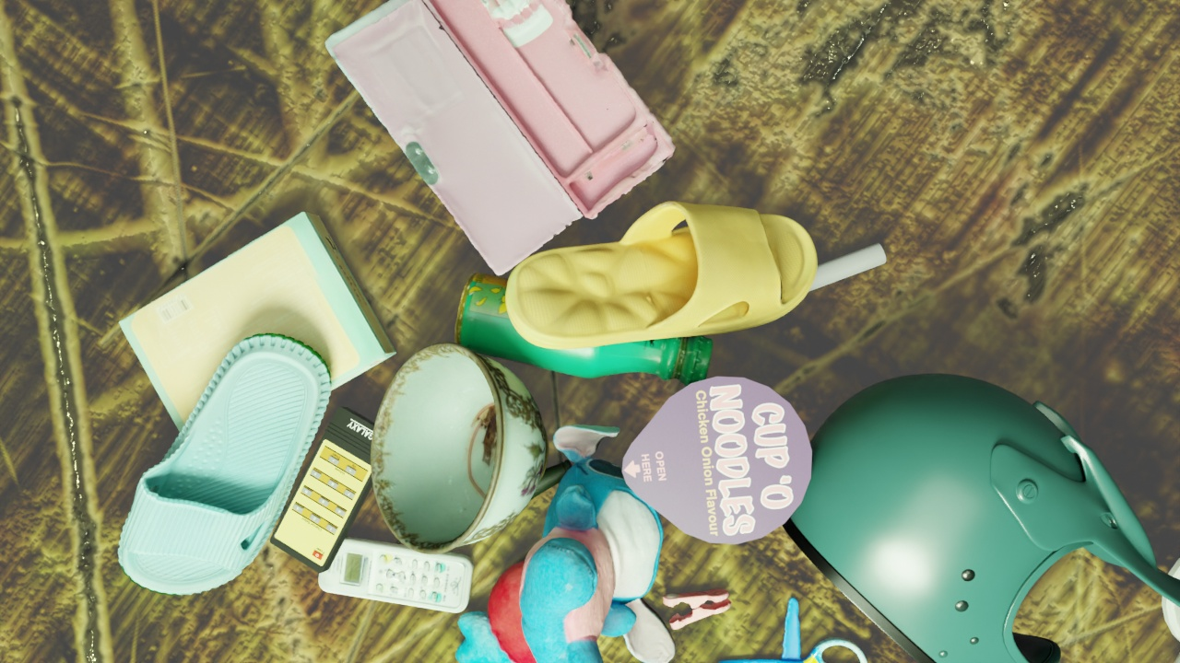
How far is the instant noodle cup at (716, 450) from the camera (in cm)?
67.2
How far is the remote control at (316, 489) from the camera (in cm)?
72.9
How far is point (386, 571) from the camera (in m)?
0.730
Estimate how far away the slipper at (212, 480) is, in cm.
70.0
